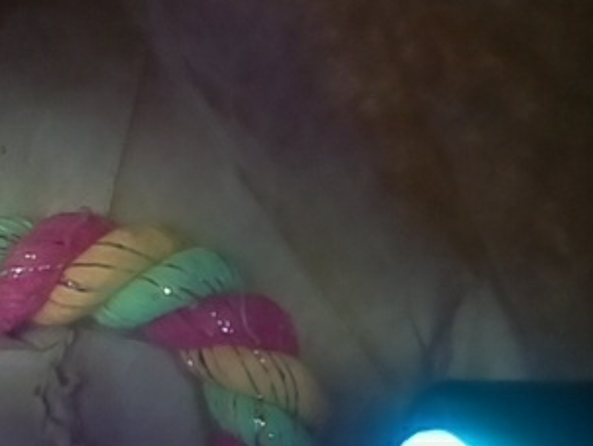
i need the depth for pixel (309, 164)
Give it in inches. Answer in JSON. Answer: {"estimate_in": 5}
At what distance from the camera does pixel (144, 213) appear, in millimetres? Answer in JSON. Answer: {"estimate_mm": 111}
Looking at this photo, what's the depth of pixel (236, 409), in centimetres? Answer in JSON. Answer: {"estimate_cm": 10}
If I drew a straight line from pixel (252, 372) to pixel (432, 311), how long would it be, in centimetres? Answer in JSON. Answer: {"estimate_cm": 4}
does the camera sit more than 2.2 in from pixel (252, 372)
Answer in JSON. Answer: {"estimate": true}
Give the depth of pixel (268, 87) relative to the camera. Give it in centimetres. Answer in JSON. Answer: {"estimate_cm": 12}
